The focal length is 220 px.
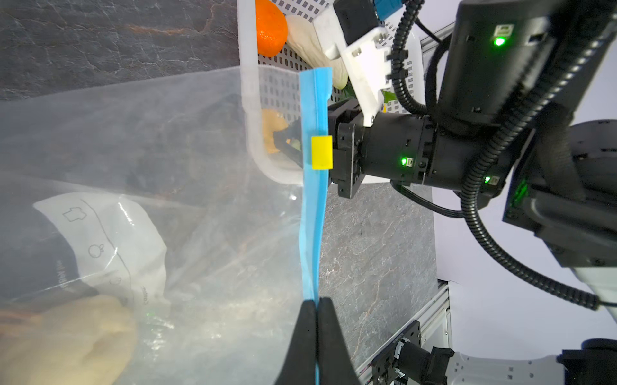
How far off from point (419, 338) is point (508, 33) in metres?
0.66

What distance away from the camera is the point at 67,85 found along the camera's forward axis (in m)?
0.20

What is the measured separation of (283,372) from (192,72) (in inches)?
11.77

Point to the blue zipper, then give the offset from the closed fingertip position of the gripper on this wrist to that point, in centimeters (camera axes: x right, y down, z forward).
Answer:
(313, 217), offset (0.1, -4.0, 0.1)

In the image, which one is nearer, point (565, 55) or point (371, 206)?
point (565, 55)

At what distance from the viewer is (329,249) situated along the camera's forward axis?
388 mm

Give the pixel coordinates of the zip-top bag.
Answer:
(200, 160)

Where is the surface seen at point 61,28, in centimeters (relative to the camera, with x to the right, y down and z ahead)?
(-22.5, -13.5, 19.4)

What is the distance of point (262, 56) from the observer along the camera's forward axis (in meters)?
0.29

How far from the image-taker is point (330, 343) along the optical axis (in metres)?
0.07

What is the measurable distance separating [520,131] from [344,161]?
110 mm

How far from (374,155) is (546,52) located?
109 mm

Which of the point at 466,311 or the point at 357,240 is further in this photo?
the point at 466,311

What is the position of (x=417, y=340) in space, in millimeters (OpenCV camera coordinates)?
(277, 372, 570)

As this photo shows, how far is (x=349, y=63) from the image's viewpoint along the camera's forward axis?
170 millimetres

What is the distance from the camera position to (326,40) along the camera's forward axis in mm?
170

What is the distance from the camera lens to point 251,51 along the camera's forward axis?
0.736 ft

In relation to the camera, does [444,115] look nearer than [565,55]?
No

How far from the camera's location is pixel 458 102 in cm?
14.2
